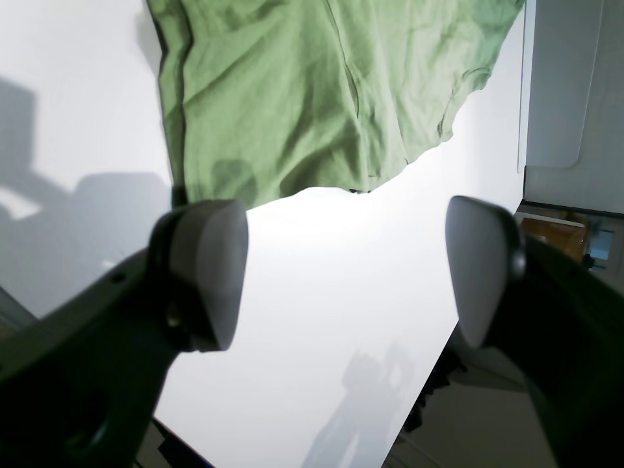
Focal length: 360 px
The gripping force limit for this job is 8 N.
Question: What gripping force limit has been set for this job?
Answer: The gripping force limit is 8 N.

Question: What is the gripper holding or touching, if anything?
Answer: The gripper isn't holding anything.

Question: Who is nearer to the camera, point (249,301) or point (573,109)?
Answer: point (249,301)

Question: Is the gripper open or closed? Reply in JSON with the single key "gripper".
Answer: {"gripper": "open"}

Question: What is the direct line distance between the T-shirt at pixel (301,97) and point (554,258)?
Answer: about 19.8 centimetres

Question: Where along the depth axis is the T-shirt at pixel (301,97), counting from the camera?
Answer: about 23.6 centimetres

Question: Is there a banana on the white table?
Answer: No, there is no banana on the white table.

